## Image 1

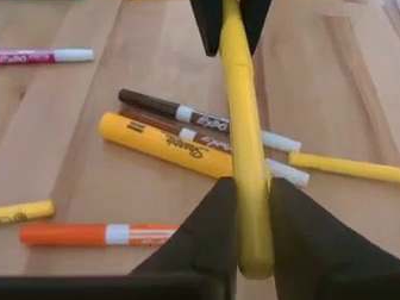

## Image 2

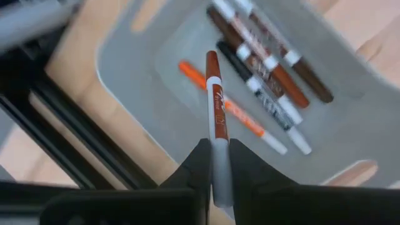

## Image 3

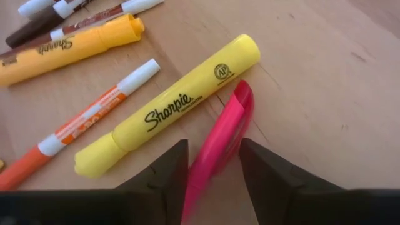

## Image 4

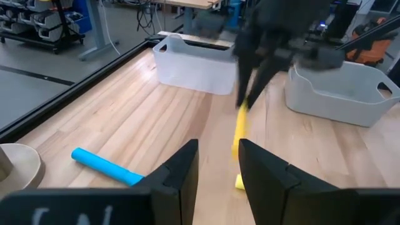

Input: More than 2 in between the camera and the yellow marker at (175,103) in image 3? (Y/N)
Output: Y
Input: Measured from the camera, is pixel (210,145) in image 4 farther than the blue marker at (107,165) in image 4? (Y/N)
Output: Y
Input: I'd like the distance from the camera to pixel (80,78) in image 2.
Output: 10.1 in
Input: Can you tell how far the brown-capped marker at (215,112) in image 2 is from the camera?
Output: 4.2 in
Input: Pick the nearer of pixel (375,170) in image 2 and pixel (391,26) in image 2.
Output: Pixel (391,26) in image 2
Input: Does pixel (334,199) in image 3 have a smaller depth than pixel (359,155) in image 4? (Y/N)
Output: Y
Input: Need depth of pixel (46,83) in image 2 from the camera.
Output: 10.2 in
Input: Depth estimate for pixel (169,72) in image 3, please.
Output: 5.2 in
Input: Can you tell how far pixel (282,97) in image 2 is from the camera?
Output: 7.7 in
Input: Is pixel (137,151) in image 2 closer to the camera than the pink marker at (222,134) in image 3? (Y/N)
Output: N
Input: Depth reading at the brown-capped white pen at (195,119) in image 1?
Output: 10.9 in
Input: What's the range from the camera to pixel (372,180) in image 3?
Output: 3.6 in
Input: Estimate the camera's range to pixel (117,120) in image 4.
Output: 14.7 in
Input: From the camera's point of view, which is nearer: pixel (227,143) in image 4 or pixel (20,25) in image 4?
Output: Pixel (227,143) in image 4
